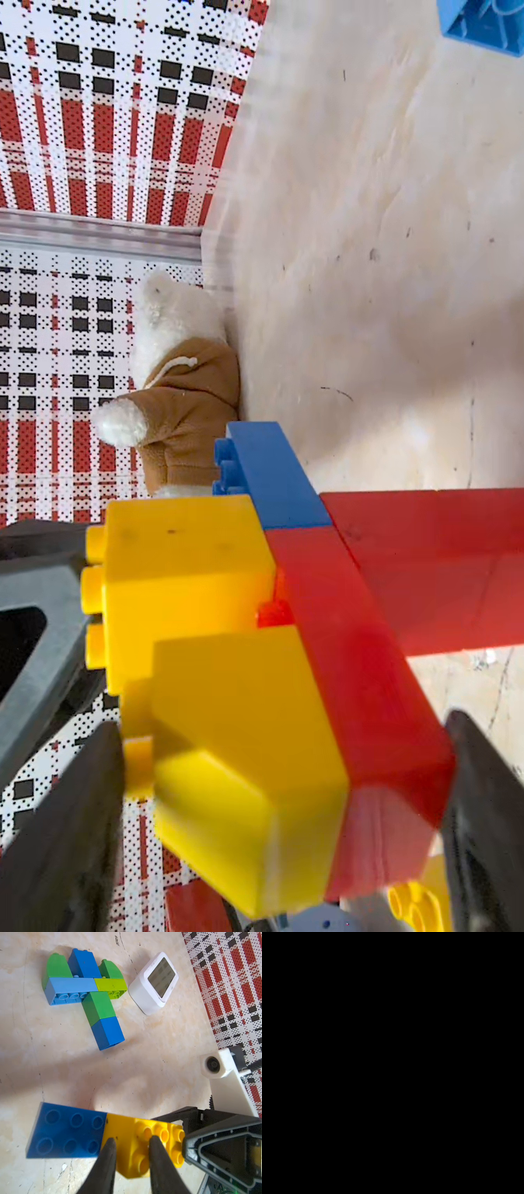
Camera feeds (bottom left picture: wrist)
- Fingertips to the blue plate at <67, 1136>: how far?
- roughly 4.4cm
